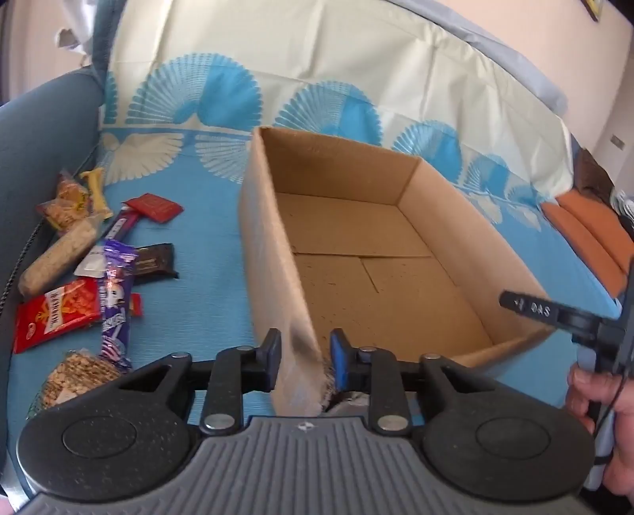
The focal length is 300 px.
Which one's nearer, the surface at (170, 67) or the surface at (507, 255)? the surface at (507, 255)
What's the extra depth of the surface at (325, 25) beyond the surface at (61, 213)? 0.208 m
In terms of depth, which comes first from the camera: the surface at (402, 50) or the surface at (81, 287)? the surface at (81, 287)
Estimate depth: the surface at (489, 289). 0.334 m
